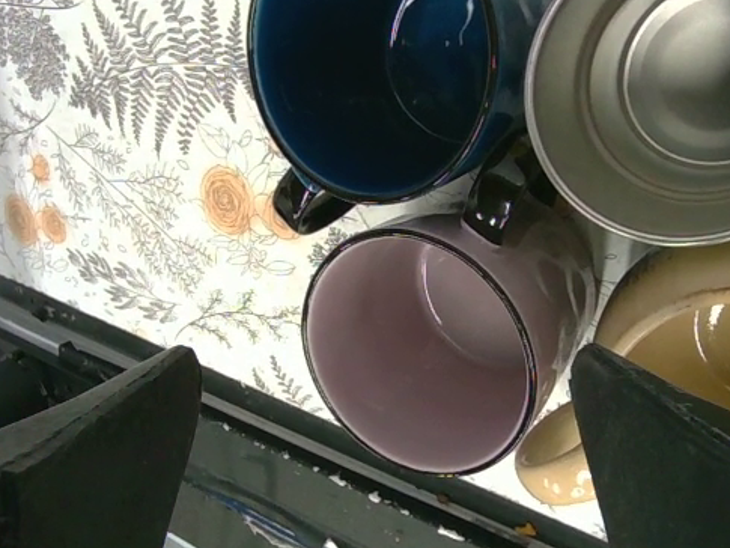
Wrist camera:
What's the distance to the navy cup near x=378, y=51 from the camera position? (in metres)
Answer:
0.267
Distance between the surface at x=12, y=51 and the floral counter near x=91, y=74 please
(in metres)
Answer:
0.080
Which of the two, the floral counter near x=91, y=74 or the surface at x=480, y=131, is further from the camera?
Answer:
floral counter near x=91, y=74
